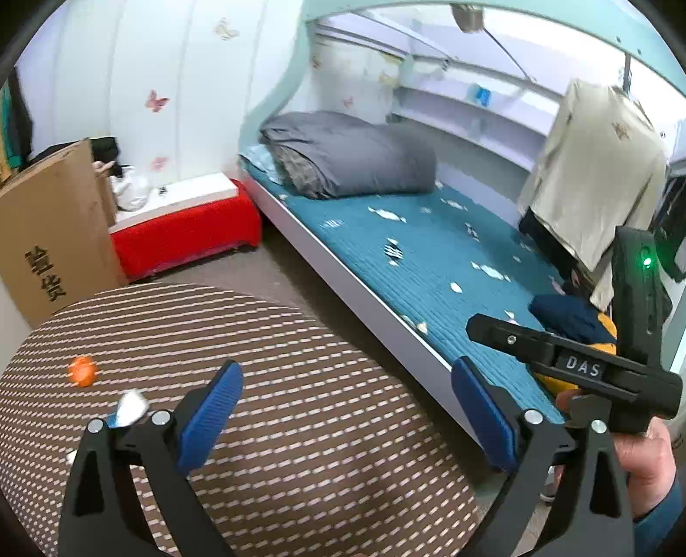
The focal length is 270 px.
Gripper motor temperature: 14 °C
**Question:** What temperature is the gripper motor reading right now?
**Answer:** The gripper motor is reading 14 °C.

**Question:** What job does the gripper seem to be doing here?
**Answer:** It seems to be about to pick up small items from the tabletop.

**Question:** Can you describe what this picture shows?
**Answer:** A hand-held gripper with blue pads is held over a brown and white patterned table in a bedroom with a bed, a cardboard box and some hanging clothes.

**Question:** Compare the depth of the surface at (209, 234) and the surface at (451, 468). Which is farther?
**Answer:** The surface at (209, 234).

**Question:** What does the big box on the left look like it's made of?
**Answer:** It looks like it's made of cardboard.

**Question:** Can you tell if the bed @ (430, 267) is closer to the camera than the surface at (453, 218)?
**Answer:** Yep.

